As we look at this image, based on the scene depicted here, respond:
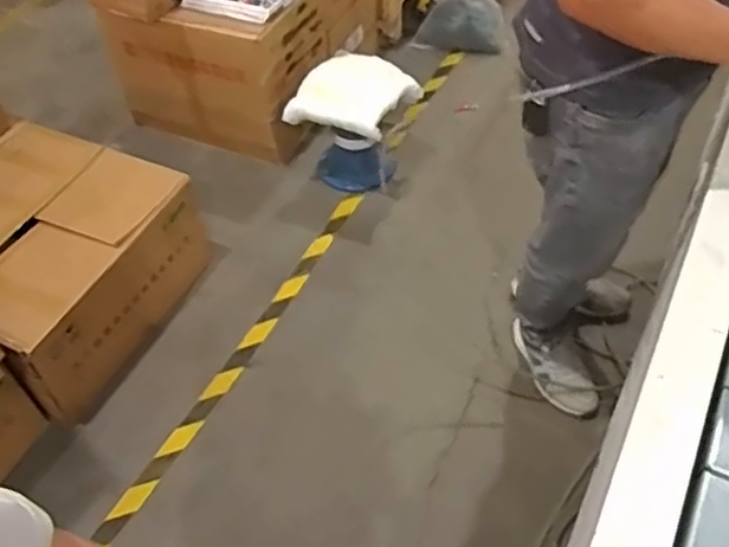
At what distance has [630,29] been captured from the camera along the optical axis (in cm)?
80.0

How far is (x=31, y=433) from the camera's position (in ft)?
4.932

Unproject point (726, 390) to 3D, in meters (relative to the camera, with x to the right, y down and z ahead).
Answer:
(0.372, 0.120, 0.756)

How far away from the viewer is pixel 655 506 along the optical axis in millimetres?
671

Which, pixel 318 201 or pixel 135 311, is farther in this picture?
pixel 318 201

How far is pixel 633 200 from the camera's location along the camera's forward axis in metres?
1.109

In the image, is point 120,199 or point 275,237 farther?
point 275,237

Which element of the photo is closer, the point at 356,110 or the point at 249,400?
the point at 249,400

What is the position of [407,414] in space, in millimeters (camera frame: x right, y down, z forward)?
(96, 315, 1589)

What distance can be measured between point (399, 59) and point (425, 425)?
165.1 centimetres

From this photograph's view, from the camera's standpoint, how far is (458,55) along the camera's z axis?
2558mm

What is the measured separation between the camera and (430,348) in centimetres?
172.5

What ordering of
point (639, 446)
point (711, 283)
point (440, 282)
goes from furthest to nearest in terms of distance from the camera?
point (440, 282) → point (711, 283) → point (639, 446)

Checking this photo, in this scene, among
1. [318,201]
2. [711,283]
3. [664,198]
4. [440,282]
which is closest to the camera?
[711,283]

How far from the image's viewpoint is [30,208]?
1681 mm

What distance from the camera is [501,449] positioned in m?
1.513

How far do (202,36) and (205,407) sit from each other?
1047mm

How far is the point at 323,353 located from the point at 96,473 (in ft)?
1.903

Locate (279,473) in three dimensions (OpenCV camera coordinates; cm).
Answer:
(-18.0, 42.4, 150.0)

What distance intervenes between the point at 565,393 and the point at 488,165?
74.9 centimetres

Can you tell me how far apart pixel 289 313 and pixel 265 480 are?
467 mm

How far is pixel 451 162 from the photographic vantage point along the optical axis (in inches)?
83.40

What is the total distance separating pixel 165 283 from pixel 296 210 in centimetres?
50.6
